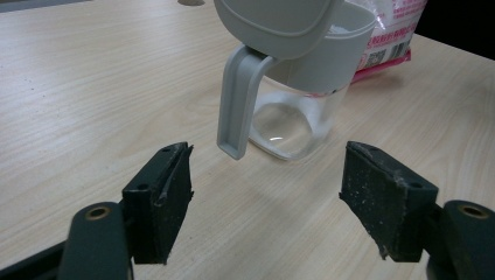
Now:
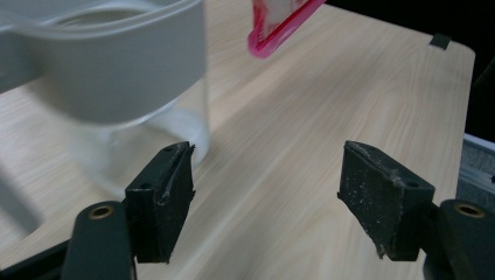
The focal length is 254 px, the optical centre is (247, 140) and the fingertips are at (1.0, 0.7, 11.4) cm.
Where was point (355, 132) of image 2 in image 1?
[433, 141]
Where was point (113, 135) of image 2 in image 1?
[262, 108]
